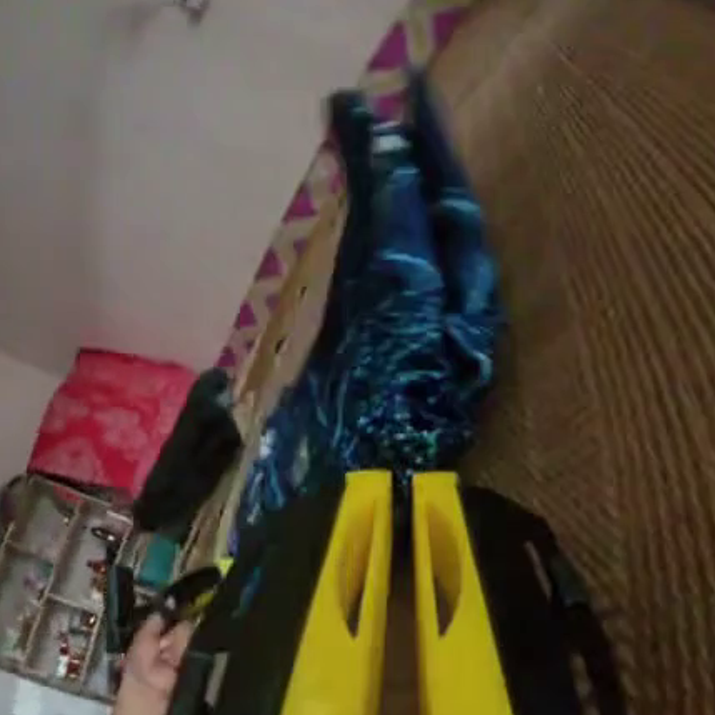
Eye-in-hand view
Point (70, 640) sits 2279mm from the camera.
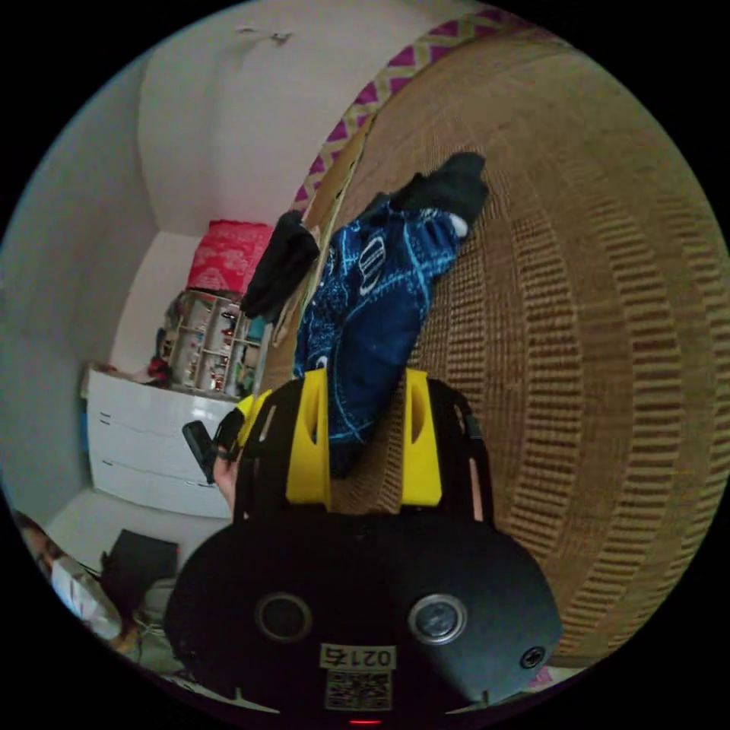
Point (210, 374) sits 2328mm from the camera.
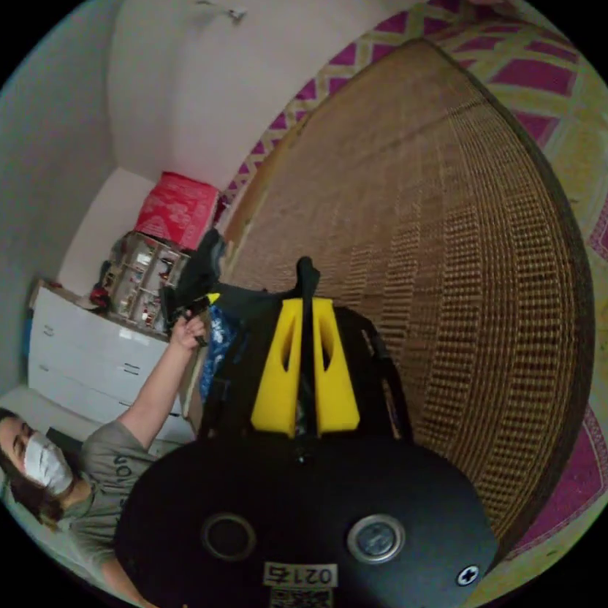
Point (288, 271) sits 433mm from the camera.
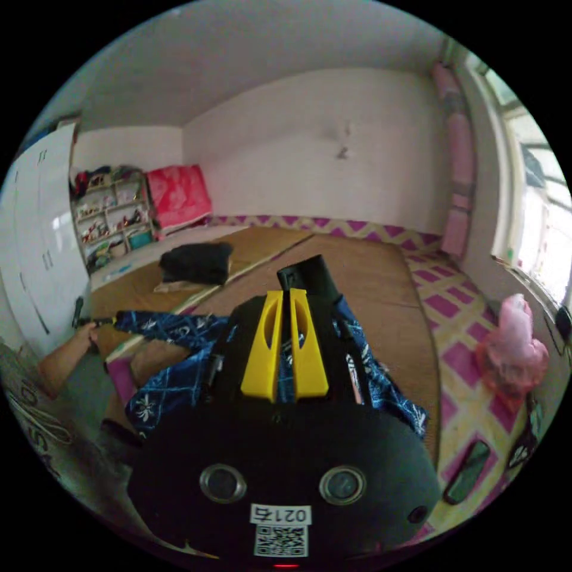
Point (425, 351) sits 420mm from the camera.
